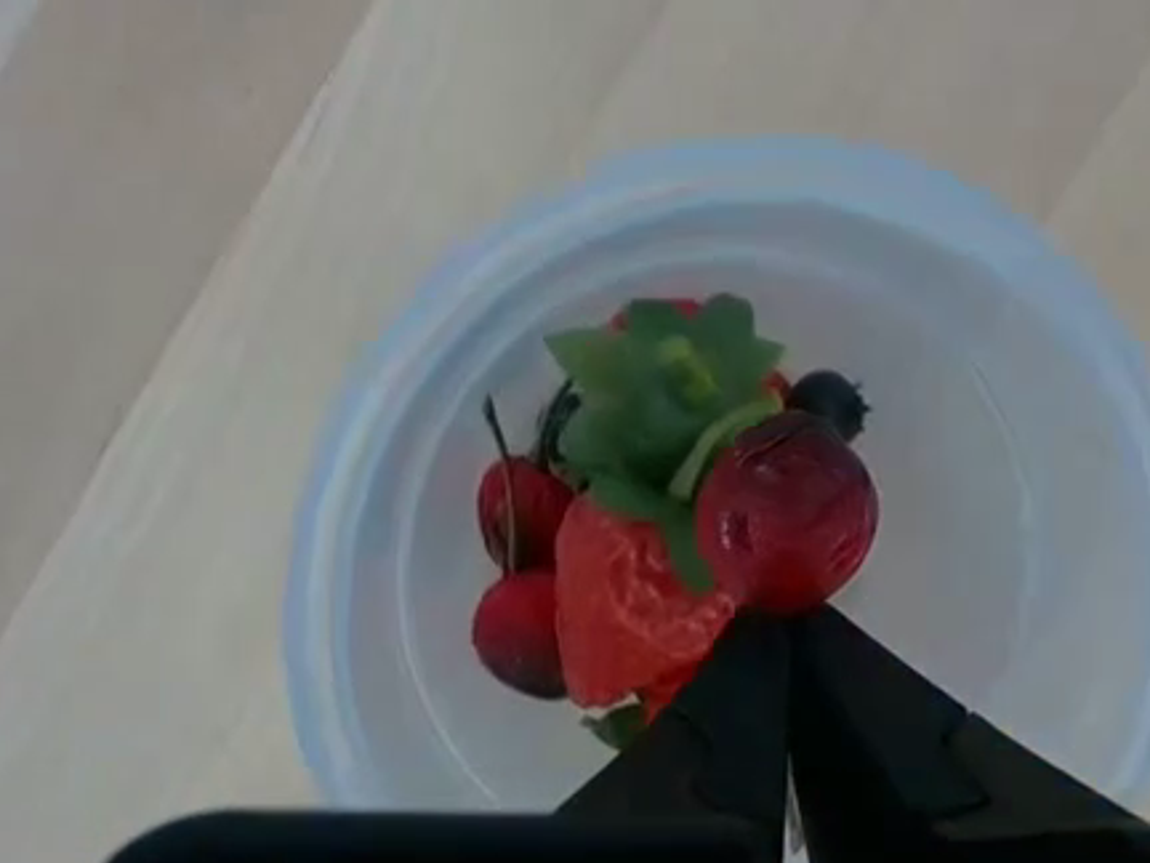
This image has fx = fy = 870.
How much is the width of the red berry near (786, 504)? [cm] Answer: approximately 2.3 cm
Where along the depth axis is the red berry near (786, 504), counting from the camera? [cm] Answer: approximately 10.3 cm
